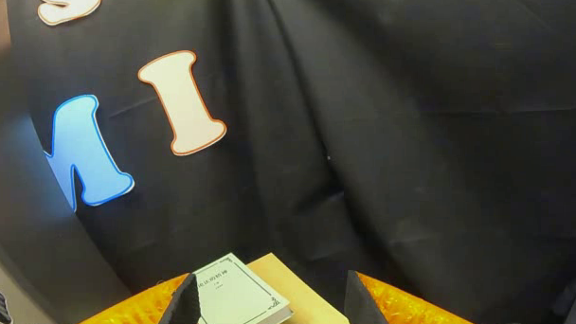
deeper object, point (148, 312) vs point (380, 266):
point (380, 266)
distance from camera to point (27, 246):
0.250 meters
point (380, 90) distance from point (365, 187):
0.268 meters
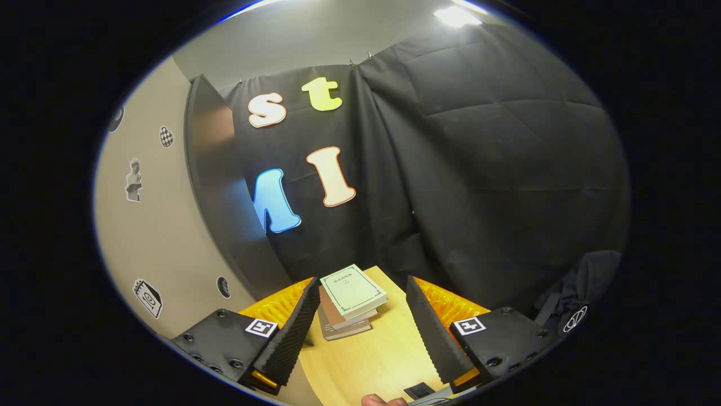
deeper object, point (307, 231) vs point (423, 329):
point (307, 231)
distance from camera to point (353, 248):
0.878 meters
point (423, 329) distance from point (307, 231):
0.748 meters
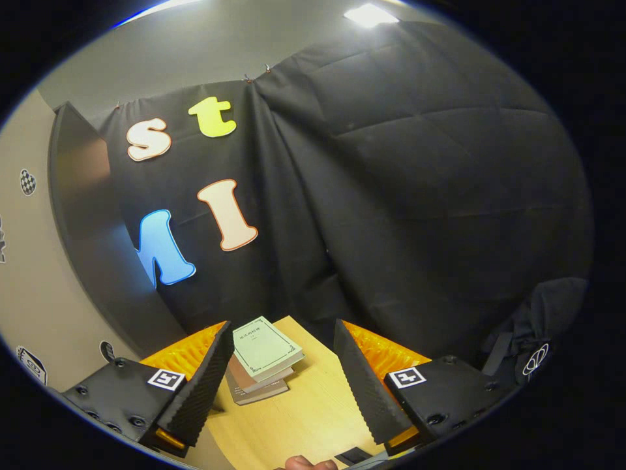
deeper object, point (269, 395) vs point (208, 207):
point (208, 207)
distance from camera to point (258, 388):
0.400 meters
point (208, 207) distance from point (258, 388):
0.722 meters
